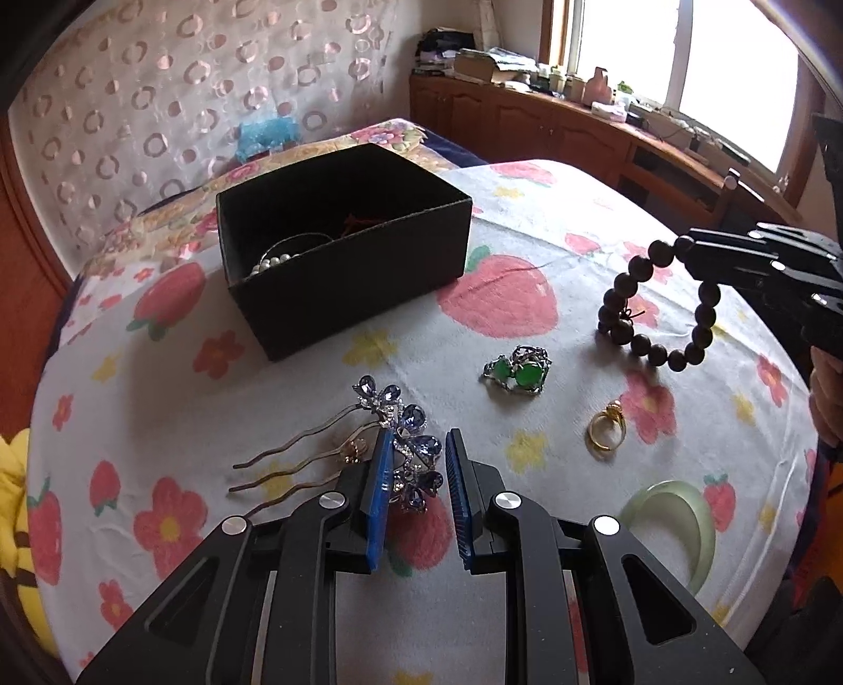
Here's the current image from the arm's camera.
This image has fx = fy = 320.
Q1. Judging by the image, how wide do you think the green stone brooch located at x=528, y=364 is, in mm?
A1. roughly 27 millimetres

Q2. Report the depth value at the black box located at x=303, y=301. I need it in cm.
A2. About 14.3 centimetres.

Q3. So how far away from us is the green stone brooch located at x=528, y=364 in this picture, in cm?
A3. 15.3 centimetres or so.

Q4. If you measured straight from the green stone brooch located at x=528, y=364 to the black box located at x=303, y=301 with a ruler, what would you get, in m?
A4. About 0.112 metres, straight-line.

